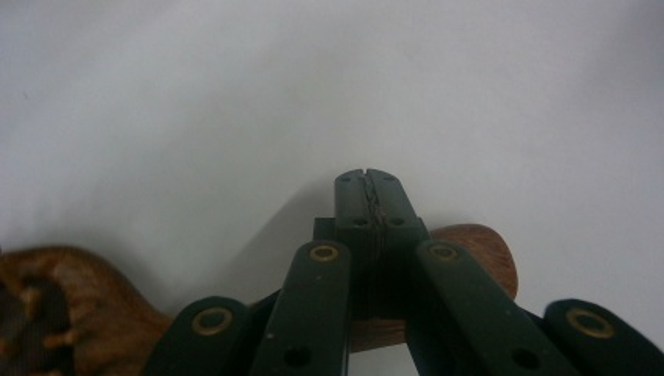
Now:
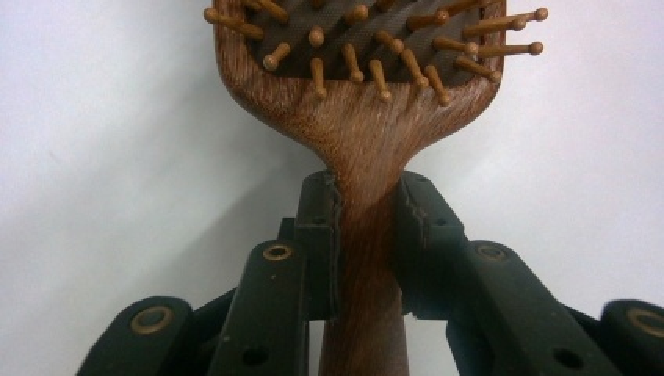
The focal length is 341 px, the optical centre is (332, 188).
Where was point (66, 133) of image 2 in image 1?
out of view
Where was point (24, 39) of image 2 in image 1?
out of view
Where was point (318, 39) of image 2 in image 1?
out of view
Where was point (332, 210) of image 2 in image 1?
on the gripper
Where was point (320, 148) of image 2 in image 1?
moved
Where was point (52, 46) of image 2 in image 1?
out of view
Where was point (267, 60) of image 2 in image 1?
out of view
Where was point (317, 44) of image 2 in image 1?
out of view
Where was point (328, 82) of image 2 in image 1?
out of view
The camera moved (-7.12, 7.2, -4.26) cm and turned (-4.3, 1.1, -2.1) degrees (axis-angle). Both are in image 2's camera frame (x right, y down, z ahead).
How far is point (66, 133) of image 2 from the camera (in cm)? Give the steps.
Match in image 1: out of view, so can't triangulate
Estimated depth ≈ 13.3 cm
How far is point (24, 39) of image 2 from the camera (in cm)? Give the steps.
Match in image 1: out of view, so can't triangulate
Estimated depth ≈ 13.6 cm
